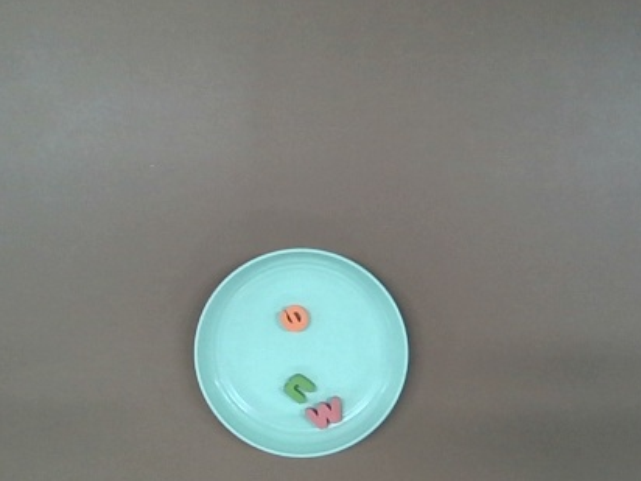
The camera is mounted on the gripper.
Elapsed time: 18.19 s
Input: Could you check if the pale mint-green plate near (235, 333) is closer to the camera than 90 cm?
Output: Yes.
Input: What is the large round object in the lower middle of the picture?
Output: It is a plate.
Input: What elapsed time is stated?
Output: The stated elapsed time is 18.19 s.
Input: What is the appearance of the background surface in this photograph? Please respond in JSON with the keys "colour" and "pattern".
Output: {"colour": "greyish brown", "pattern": "plain"}
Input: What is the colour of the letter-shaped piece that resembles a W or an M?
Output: The piece is pink.
